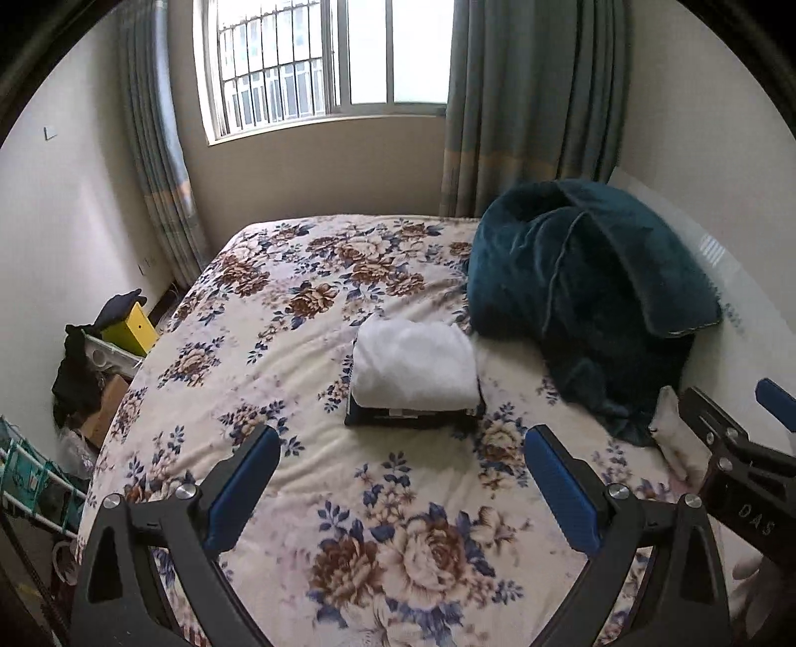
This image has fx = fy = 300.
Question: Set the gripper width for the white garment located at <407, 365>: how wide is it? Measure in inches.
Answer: I'd put it at 10.5 inches.

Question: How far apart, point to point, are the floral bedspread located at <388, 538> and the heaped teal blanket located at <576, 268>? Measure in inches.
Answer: Roughly 30.7 inches.

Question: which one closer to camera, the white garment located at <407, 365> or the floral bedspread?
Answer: That would be the floral bedspread.

